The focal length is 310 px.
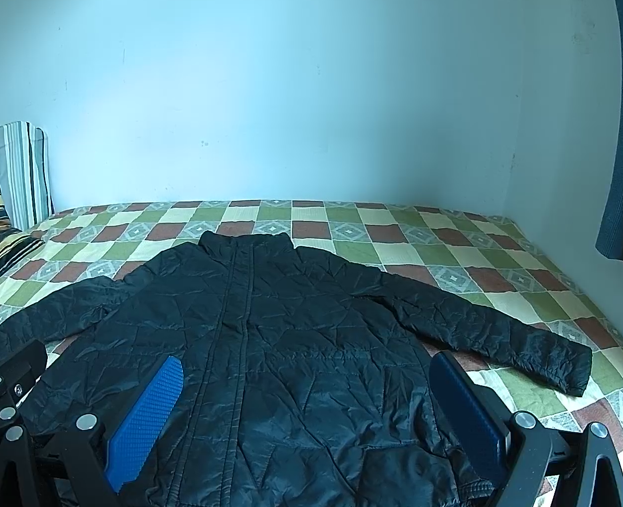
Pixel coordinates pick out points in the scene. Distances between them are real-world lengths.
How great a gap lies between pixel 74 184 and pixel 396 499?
1.471 metres

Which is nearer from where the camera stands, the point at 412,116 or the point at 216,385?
the point at 216,385

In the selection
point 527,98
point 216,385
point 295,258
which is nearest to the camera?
point 216,385

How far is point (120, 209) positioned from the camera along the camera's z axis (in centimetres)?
95.4

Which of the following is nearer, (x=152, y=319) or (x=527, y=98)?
(x=152, y=319)

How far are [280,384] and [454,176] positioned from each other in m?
0.916

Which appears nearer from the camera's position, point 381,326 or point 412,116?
point 381,326

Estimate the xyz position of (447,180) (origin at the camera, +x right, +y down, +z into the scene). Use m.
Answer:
(0.469, -0.257, 0.952)

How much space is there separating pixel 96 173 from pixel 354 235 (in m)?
1.055

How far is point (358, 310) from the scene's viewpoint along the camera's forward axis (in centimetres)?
47.3

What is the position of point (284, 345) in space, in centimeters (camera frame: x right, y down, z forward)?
(-3.7, 12.6, 40.3)

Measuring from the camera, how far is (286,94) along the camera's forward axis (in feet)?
2.873

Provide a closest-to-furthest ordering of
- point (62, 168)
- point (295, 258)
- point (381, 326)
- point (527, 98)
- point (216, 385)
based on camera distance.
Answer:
point (216, 385)
point (381, 326)
point (295, 258)
point (527, 98)
point (62, 168)

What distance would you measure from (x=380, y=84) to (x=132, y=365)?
3.202 ft

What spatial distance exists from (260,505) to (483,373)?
34.0cm

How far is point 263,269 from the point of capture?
58.4 cm

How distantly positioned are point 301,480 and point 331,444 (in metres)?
0.050

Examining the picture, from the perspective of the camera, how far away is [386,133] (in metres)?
0.907

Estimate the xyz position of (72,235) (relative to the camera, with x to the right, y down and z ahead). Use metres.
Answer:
(-0.776, -0.071, 0.762)

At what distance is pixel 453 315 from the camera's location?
0.467 meters

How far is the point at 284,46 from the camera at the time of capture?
813mm

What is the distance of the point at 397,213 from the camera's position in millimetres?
909

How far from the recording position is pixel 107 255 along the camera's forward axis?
64.7cm
